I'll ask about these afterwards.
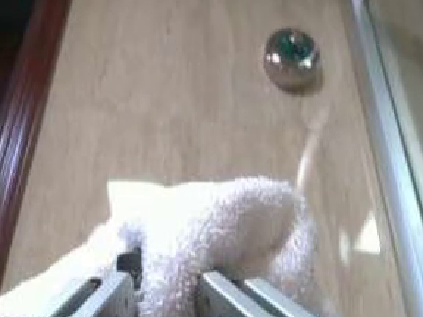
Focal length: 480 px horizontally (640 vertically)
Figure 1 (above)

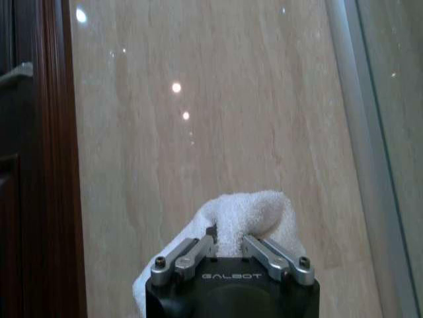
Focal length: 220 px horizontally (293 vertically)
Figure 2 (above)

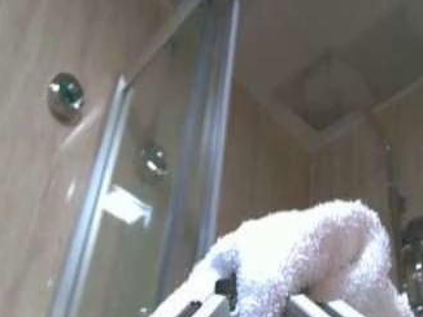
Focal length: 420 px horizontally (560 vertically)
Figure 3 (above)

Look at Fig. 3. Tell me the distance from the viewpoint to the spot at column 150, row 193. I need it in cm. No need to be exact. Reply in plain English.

The spot at column 150, row 193 is at a depth of 89 centimeters.

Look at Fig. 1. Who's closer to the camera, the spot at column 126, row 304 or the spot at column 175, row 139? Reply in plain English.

Comparing the spot at column 126, row 304 and the spot at column 175, row 139, the smaller distance from the camera belongs to the spot at column 126, row 304.

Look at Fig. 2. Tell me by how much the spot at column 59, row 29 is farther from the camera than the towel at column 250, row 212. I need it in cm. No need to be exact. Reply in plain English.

The depth gap between the towel at column 250, row 212 and the farther spot at column 59, row 29 is 21 centimeters.

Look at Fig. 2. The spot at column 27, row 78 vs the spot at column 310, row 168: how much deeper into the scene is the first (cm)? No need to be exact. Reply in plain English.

Along the depth axis, the spot at column 27, row 78 lies beyond the spot at column 310, row 168 by 6 centimeters.

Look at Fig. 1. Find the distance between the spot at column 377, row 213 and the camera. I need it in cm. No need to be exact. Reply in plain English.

The spot at column 377, row 213 is at a depth of 70 centimeters.

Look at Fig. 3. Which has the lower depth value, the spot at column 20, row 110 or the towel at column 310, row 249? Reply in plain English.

Comparing how far the spot at column 20, row 110 and the towel at column 310, row 249 are from the camera, the nearer is the towel at column 310, row 249.

